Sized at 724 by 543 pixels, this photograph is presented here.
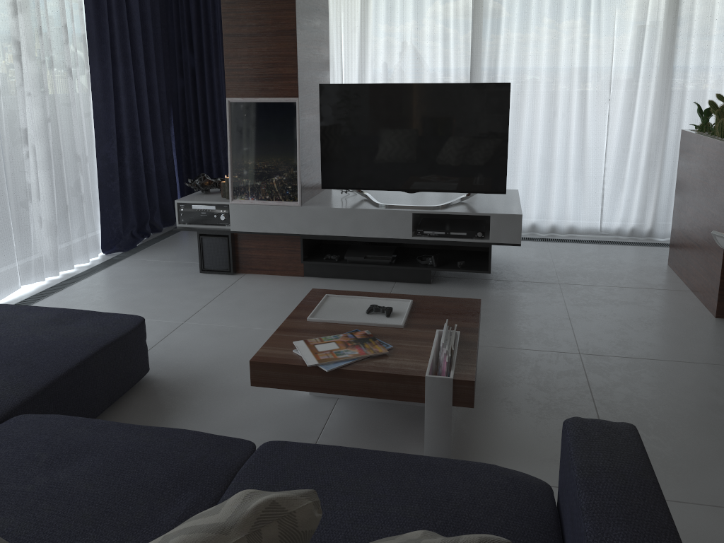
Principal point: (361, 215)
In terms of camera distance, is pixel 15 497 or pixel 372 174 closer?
pixel 15 497

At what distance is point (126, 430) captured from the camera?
1.88 m

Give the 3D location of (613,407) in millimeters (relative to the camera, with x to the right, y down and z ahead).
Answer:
(1032, 787, 2563)

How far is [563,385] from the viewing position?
2.75 m

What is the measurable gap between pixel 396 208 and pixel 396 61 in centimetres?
182

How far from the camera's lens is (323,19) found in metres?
4.50

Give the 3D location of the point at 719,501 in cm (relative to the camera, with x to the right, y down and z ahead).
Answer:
(114, 91, 200)

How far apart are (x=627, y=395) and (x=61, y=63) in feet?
13.1

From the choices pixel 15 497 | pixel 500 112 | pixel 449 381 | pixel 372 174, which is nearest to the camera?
pixel 15 497

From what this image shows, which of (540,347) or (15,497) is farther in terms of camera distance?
(540,347)

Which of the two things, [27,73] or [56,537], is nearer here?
[56,537]

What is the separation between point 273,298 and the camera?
3.87m

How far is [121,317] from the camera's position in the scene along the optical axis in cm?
279

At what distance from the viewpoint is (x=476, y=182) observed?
4037mm

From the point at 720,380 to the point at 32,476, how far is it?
272 centimetres

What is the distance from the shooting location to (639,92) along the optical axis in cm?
497

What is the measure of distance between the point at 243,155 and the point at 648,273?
9.41 feet

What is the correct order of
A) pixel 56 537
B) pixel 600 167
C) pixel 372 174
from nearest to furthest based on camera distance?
pixel 56 537 → pixel 372 174 → pixel 600 167

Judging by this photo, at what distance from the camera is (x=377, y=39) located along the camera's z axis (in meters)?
5.31

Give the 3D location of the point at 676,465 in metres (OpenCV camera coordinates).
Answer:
(1.10, 0.87, 2.18)

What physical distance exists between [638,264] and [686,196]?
632mm

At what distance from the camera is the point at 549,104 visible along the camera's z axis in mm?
5070

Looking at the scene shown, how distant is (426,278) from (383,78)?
2.07m
